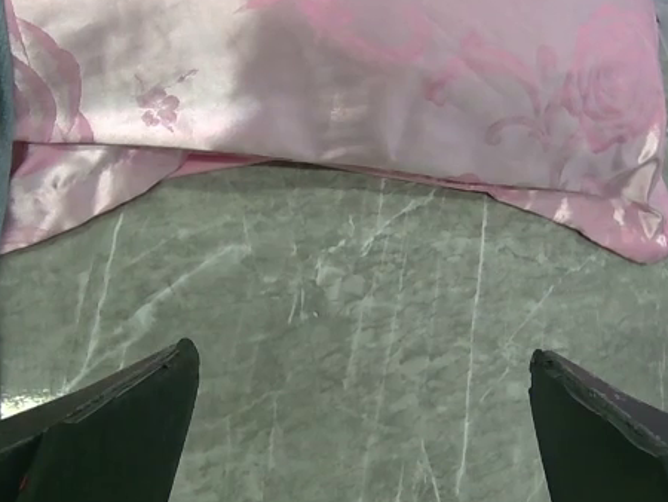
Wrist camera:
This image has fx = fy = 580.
Prompt: What is the depth value of the bare marbled green tabletop near (358, 272) (meters)? A rough figure will do.
Response: 0.47

Prompt: What is the depth value of the surface at (517, 116) (meters)? A rough figure will do.
Response: 0.47

Prompt: What is the depth value of the surface at (156, 361) (meters)? A rough figure will do.
Response: 0.13

Prompt: What is the depth value of the surface at (135, 164) (meters)? A rough figure will do.
Response: 0.41

Prompt: What is the depth value of the surface at (523, 132) (meters)? A rough figure will do.
Response: 0.49

